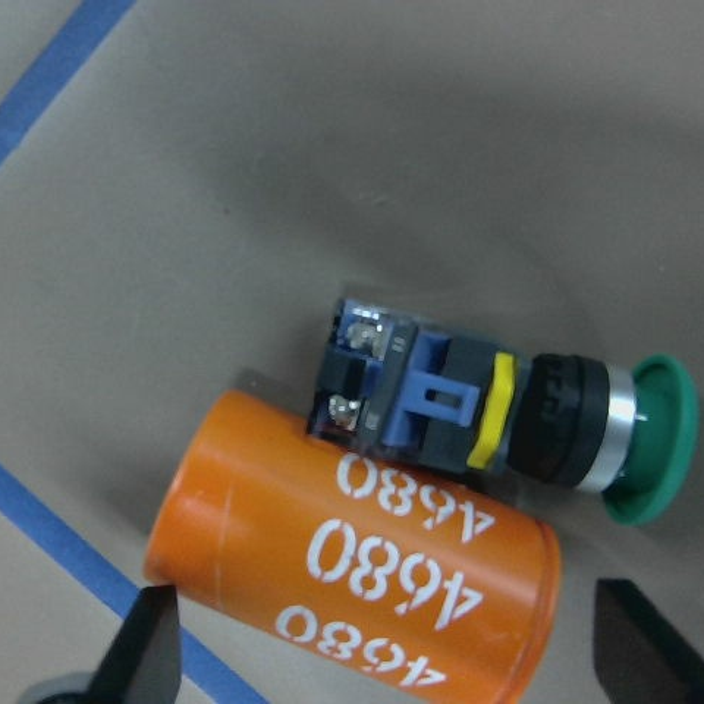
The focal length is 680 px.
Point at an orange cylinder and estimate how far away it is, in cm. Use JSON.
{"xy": [401, 575], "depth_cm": 13.6}
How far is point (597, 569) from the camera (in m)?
0.178
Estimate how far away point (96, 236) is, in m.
0.175
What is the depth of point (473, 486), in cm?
17.7
